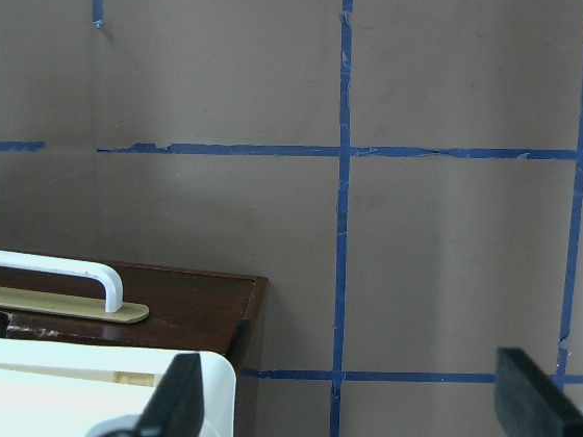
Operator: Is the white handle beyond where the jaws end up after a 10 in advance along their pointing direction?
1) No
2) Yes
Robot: 1)
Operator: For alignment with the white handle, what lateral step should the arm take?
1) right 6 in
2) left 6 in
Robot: 2)
